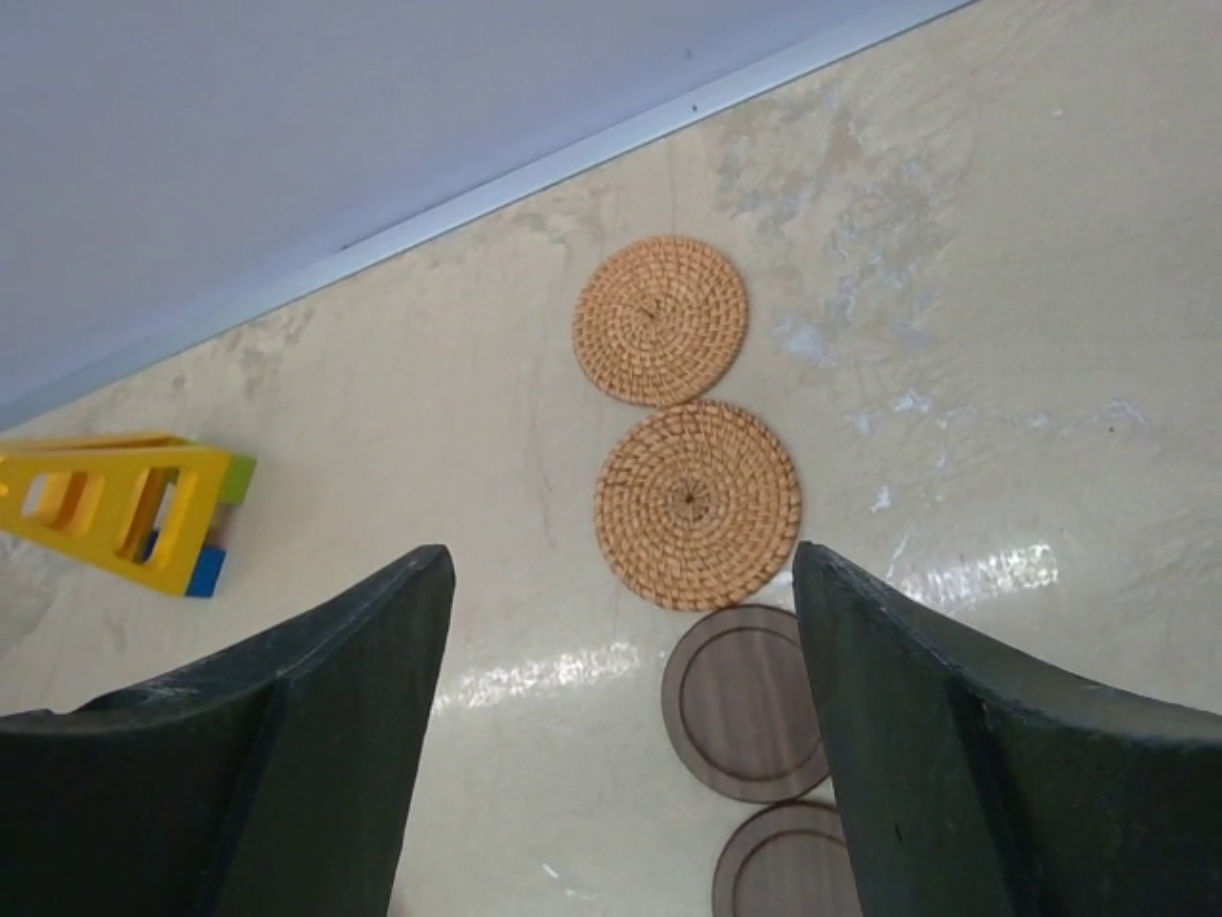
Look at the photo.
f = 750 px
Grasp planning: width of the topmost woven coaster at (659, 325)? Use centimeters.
Approximately 9.7 cm
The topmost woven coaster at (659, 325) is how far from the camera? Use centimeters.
Approximately 41.2 cm
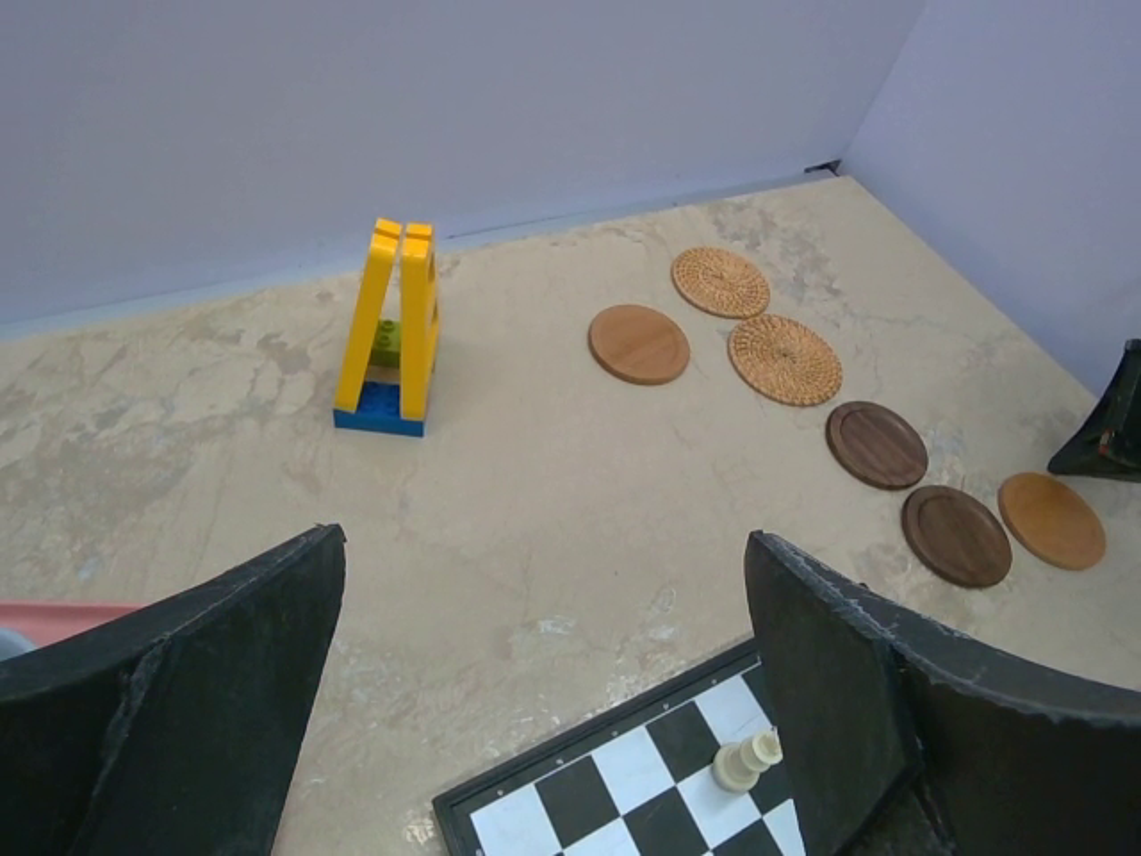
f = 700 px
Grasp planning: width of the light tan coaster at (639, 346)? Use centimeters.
Approximately 8.9 cm
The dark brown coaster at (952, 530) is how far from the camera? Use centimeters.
Approximately 54.9 cm
